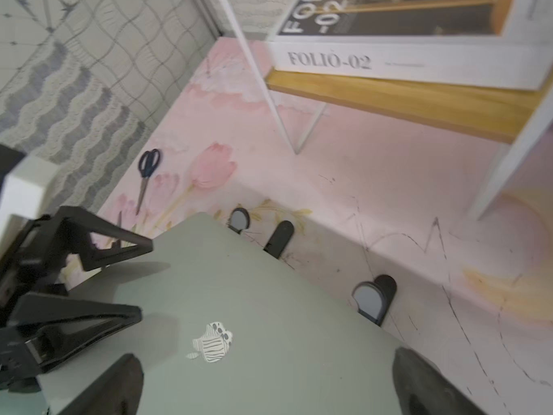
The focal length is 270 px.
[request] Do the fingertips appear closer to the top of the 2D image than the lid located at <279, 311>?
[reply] no
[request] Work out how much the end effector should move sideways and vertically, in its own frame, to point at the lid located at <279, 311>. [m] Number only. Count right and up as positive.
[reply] (0.012, -0.095)
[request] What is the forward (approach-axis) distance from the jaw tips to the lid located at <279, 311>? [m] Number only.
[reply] 0.119
